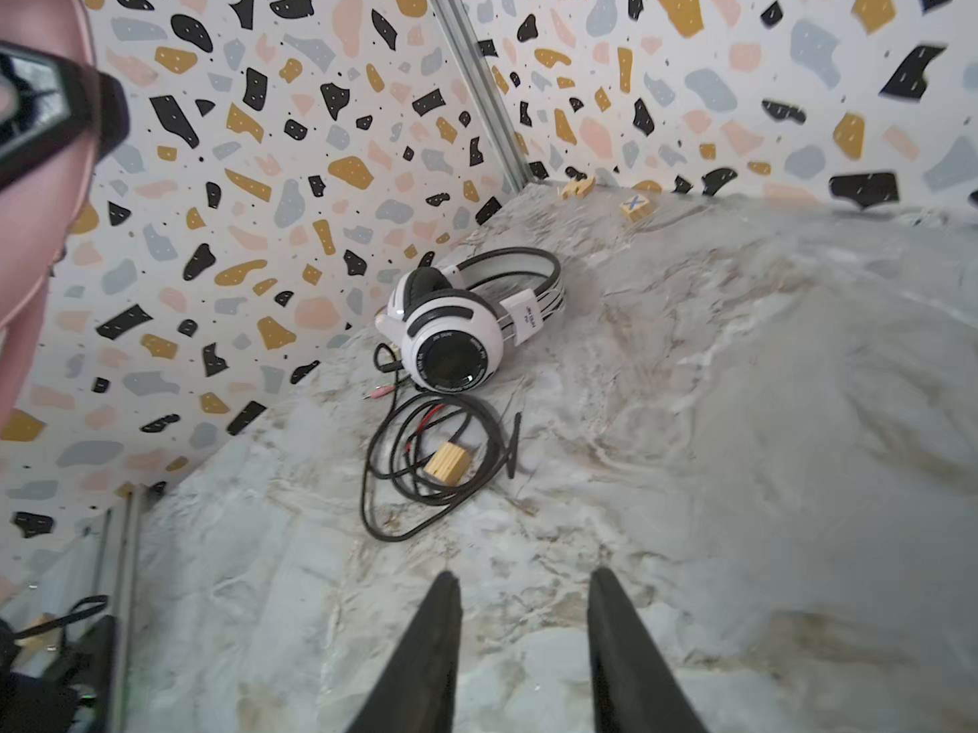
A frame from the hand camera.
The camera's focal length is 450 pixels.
**Looking through the wrist camera, on which side of the gripper would you not find the white headset near (469, 327): left or right?
(1) right (2) left**
(1) right

**Would a small move of the gripper to the camera's left take it farther from the wooden block near (448, 462)?
(1) no (2) yes**
(1) no

**After applying np.flipud to the image, which would appear higher, the white headset near (469, 327) or the wooden block near (448, 462)?
(1) the wooden block (2) the white headset**
(1) the wooden block

